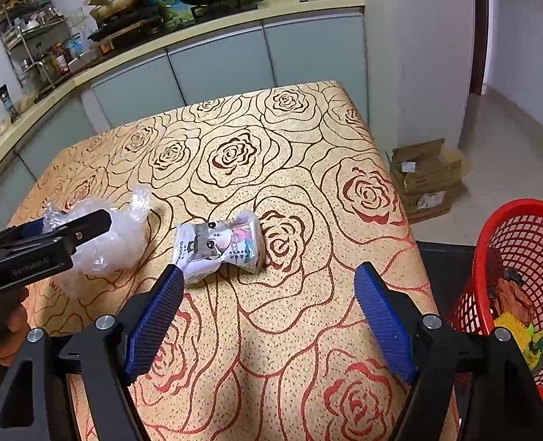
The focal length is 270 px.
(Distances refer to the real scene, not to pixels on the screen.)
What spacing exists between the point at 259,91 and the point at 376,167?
0.268 meters

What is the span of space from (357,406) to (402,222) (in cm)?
14.7

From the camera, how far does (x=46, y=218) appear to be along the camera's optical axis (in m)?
0.176

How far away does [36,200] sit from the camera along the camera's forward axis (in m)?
0.373

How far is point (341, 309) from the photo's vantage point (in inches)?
6.89

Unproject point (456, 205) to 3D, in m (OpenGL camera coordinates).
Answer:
(0.803, 0.048, -0.980)

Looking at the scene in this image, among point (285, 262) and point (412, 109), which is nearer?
point (285, 262)

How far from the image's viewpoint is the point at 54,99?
671 mm

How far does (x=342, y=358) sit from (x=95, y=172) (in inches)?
16.99

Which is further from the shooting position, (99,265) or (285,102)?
(285,102)

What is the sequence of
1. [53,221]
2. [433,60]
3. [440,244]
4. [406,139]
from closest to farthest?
[53,221] → [440,244] → [433,60] → [406,139]

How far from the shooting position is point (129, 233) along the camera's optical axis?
214 millimetres

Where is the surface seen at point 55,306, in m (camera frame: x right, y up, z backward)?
(-0.231, -0.100, -0.212)

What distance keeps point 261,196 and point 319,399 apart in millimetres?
185

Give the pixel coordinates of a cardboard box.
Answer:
[425,178]

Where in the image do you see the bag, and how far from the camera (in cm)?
(113, 236), 20.3 cm

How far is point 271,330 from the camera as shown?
17.5 cm

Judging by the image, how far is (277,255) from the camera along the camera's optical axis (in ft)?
0.702

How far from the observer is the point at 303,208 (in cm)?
24.1
